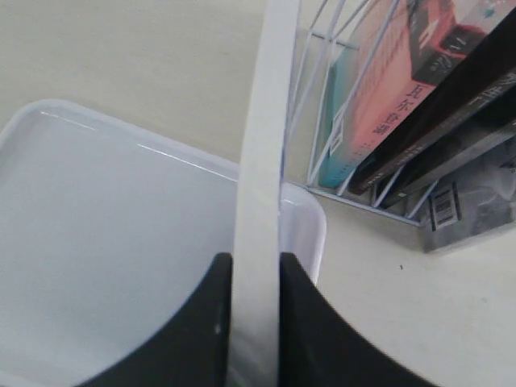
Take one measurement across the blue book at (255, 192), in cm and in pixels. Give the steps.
True size ≈ 1.1 cm
Edges: (237, 192), (280, 194)
Apparent size = √((280 - 237)² + (194 - 192)²) = 43 px
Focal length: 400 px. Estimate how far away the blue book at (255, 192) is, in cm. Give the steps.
Distance from the camera = focal length · true size / apparent size = 400 · 1.1 / 43 = 10.2 cm
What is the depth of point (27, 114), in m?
0.322
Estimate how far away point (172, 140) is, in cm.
33.7
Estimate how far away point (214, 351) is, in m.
0.069
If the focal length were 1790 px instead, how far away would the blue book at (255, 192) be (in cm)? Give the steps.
Distance from the camera = focal length · true size / apparent size = 1790 · 1.1 / 43 = 45.8 cm
